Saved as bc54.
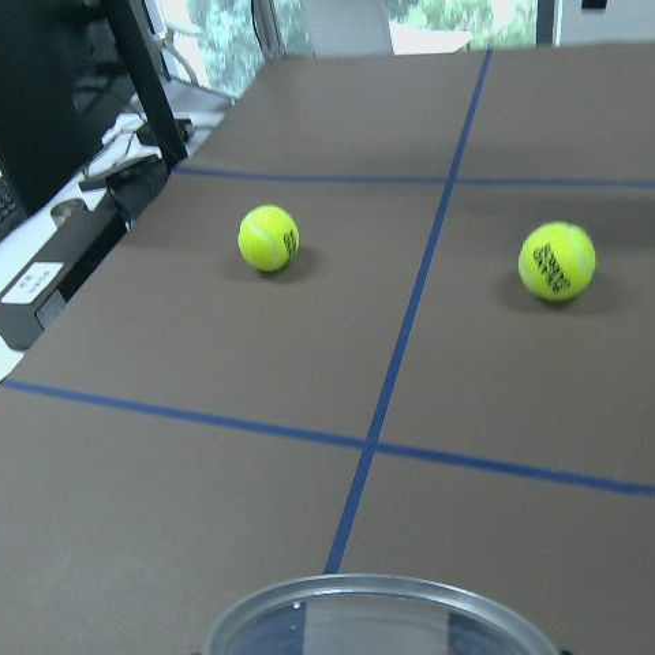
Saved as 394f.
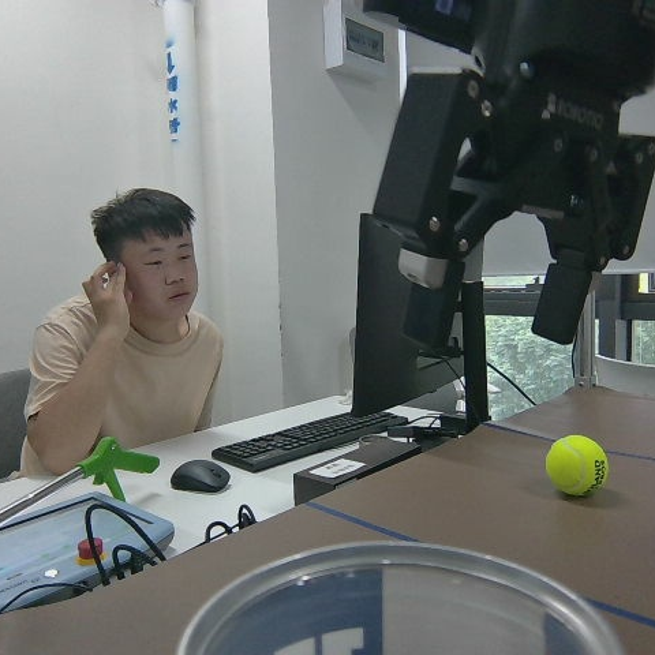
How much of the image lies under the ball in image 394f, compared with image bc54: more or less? Less
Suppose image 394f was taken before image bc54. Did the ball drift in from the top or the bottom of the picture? The bottom
